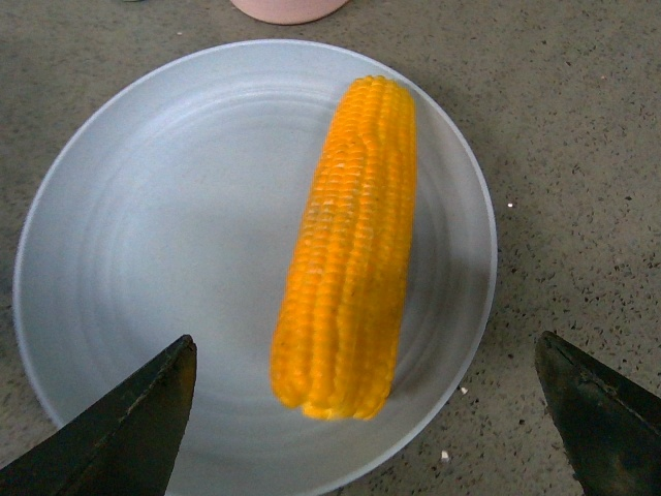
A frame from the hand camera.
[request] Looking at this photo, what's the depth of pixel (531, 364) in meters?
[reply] ~0.186m
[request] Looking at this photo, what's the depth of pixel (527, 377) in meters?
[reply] ~0.185m
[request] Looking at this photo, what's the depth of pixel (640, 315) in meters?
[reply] ~0.190m
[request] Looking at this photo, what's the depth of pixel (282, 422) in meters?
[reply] ~0.181m
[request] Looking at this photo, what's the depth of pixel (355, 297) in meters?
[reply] ~0.153m
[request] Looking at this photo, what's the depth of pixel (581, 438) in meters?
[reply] ~0.085m
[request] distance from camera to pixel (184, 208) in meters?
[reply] ~0.220m
